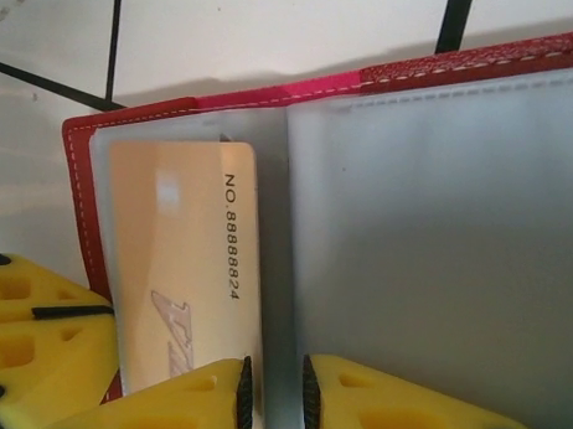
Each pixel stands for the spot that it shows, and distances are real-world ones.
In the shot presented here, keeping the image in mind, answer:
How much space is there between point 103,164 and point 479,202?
0.09m

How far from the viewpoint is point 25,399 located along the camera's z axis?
108mm

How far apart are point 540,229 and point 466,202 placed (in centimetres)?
1.0

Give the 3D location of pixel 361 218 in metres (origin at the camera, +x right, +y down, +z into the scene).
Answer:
(0.013, 0.001, 0.085)

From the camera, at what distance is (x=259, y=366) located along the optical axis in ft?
0.32

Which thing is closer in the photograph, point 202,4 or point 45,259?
point 202,4

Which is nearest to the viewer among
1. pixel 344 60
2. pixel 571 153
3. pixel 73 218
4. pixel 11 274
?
pixel 571 153

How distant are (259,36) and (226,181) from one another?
33mm

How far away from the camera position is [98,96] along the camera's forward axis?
0.483ft

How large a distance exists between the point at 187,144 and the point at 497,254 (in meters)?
0.06

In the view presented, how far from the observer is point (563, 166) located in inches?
2.61

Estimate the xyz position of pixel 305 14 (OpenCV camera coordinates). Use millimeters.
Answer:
(4, -39, 95)

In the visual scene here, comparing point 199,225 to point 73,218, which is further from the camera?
point 73,218

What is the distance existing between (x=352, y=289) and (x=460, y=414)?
27 millimetres

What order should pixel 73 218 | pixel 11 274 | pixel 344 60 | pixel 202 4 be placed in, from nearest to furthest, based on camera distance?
pixel 344 60, pixel 202 4, pixel 11 274, pixel 73 218

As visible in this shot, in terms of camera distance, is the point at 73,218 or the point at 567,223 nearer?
the point at 567,223

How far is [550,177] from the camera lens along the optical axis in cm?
6.7

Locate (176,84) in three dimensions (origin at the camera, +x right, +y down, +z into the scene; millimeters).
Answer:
(-28, -33, 123)

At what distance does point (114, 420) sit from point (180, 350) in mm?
47

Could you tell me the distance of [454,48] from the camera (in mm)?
78

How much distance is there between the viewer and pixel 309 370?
0.278 feet

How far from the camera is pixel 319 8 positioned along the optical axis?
0.304ft

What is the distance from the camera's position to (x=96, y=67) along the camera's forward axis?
14.7cm
